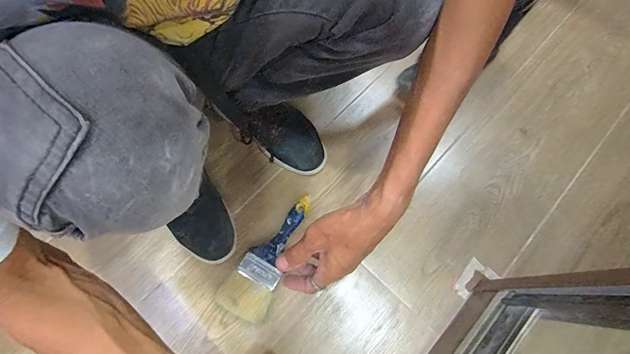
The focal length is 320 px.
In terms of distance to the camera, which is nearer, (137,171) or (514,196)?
(137,171)

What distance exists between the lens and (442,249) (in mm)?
558

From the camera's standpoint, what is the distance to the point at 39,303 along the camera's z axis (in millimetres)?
292

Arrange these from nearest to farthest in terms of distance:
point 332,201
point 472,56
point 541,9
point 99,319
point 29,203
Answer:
1. point 29,203
2. point 472,56
3. point 99,319
4. point 332,201
5. point 541,9

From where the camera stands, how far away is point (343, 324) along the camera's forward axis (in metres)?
0.529

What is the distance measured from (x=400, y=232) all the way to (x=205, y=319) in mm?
354

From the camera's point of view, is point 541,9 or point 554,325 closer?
point 554,325

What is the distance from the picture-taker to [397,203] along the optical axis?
11.03 inches

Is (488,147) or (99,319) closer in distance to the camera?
(99,319)

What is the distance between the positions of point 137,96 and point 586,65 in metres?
0.878

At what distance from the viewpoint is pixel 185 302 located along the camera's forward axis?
1.760 ft

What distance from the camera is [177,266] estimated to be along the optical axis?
1.797ft

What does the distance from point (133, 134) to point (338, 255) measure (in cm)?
20.9

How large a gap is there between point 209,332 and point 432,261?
383 mm

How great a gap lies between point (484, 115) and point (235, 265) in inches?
21.92

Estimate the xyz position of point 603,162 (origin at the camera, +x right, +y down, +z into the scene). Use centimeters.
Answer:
(59.7, -3.0, 67.3)

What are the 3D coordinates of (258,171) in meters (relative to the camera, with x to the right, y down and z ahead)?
(-0.106, -0.010, 0.612)

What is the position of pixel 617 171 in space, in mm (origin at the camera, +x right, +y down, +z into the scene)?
(612, -11, 656)

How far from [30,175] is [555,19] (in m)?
0.956

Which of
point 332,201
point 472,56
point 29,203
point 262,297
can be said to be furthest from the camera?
point 332,201

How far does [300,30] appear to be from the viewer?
0.981 ft

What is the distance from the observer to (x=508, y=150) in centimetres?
62.7

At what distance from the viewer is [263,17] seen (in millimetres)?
313
